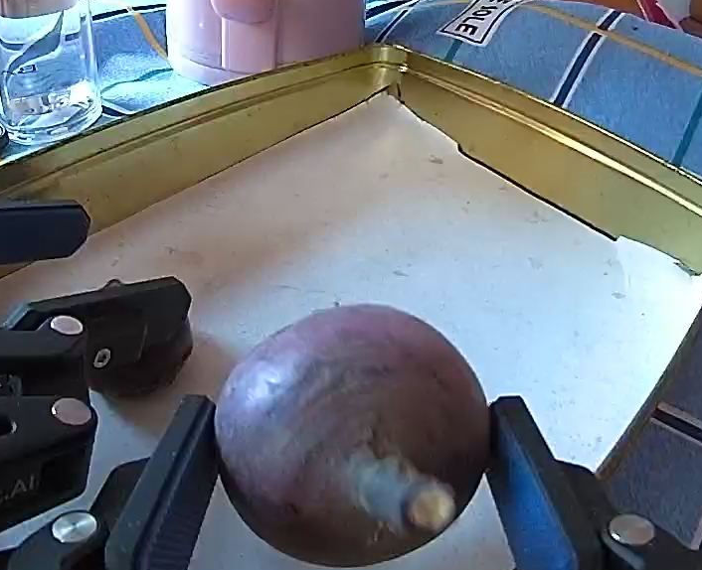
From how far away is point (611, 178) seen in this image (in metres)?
0.239

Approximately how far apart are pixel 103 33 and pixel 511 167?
0.301m

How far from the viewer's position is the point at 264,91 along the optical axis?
0.252 meters

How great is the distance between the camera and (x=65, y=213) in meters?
0.167

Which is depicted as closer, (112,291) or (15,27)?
(112,291)

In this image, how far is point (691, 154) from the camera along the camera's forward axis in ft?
0.956

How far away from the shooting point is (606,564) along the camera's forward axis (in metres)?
0.072

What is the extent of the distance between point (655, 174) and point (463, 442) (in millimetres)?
176

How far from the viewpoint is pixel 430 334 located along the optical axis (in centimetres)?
10.6

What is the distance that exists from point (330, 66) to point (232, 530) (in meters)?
0.208

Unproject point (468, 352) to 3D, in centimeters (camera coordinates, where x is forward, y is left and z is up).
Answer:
(19.8, -3.9, -2.2)

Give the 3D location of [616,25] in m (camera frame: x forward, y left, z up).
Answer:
(0.337, -0.170, 0.163)

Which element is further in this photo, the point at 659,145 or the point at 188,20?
the point at 188,20

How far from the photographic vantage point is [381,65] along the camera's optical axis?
290 millimetres

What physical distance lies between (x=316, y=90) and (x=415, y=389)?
209 millimetres

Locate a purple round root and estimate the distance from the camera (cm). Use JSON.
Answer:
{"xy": [352, 448], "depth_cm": 9.0}

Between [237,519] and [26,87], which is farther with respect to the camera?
[26,87]

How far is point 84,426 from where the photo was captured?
0.095 metres
